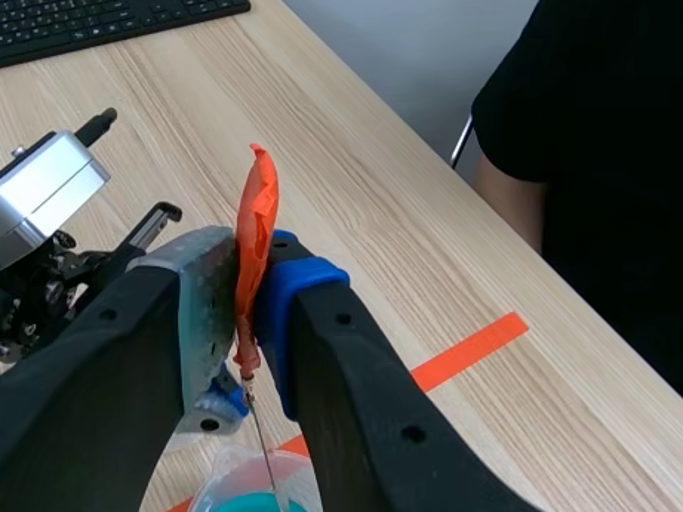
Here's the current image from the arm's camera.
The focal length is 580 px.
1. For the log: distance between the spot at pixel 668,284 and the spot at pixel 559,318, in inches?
Between the spot at pixel 668,284 and the spot at pixel 559,318, the distance is 5.5 in.
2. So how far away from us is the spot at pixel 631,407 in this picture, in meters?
Measured from the camera, the spot at pixel 631,407 is 0.468 m away.
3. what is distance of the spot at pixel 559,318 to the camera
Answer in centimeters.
The depth of the spot at pixel 559,318 is 50.6 cm.
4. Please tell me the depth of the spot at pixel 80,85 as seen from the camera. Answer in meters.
The spot at pixel 80,85 sits 0.599 m from the camera.
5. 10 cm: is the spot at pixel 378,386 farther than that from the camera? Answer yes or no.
no
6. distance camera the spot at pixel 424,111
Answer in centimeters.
The spot at pixel 424,111 appears at a camera distance of 98.2 cm.
